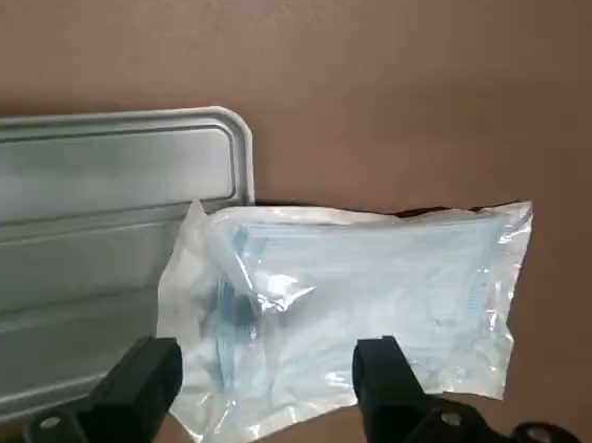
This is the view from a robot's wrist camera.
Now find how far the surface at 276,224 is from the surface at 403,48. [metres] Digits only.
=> 0.117
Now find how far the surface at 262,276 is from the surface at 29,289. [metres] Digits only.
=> 0.111
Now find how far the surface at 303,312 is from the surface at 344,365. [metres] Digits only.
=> 0.049
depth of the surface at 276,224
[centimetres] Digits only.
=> 19.5
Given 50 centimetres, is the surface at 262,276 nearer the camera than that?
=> yes
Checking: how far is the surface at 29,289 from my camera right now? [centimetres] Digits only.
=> 19.2
